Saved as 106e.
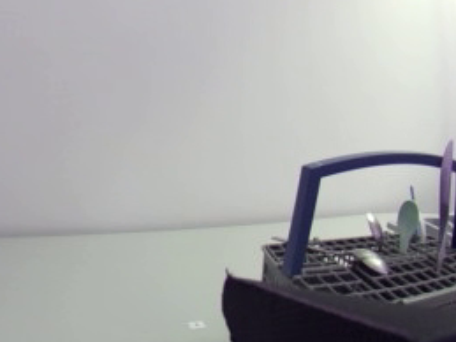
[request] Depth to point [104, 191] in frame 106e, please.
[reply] About 0.763 m.
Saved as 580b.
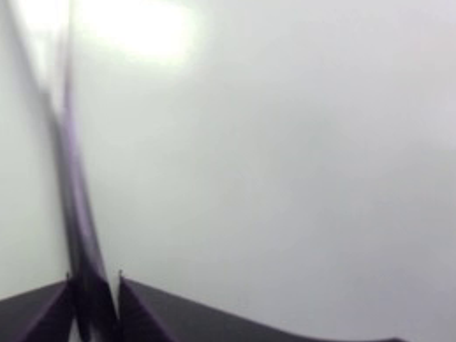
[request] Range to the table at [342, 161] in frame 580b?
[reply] The depth is 0.137 m.
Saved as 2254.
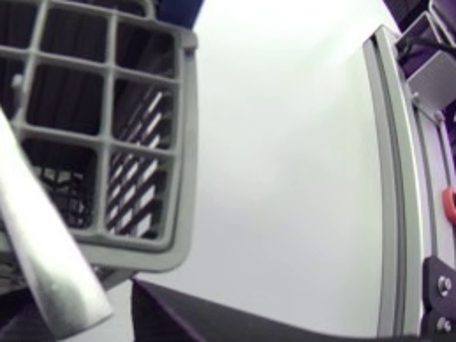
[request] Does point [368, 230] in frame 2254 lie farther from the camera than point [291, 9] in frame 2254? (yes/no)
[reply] no
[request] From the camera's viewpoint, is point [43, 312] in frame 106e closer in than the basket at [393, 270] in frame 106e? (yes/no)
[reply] no
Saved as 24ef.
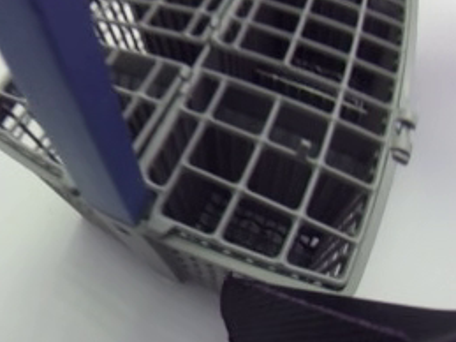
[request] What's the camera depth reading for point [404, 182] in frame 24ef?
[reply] Estimated at 0.246 m.
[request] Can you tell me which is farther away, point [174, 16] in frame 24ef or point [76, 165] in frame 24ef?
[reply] Point [174, 16] in frame 24ef is deeper.
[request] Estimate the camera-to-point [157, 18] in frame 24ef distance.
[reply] Point [157, 18] in frame 24ef sits about 0.155 m away.
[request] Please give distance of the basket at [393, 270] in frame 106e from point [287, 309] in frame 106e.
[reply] ~0.302 m
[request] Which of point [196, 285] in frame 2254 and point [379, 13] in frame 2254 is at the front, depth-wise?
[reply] Point [196, 285] in frame 2254, by the look of it.
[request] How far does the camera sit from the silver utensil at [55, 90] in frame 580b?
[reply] Approximately 0.106 m.
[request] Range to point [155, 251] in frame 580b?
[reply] Around 0.114 m.
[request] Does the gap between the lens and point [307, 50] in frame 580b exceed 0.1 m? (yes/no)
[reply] yes
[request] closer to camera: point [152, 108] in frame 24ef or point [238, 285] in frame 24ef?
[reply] It's point [238, 285] in frame 24ef.
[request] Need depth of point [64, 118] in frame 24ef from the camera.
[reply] Roughly 0.072 m.
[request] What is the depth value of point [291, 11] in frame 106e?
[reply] It's roughly 0.864 m from the lens.
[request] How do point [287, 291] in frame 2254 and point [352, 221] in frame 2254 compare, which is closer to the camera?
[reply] I'd say point [287, 291] in frame 2254.
